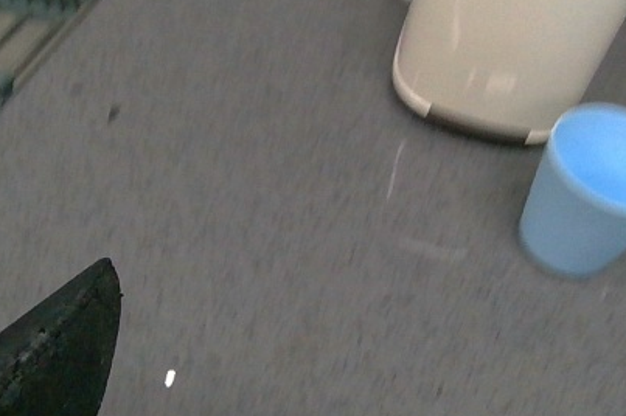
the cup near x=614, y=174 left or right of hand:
Right.
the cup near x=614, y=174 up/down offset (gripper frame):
Down by 12.6 centimetres.
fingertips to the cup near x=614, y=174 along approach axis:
25.3 centimetres.
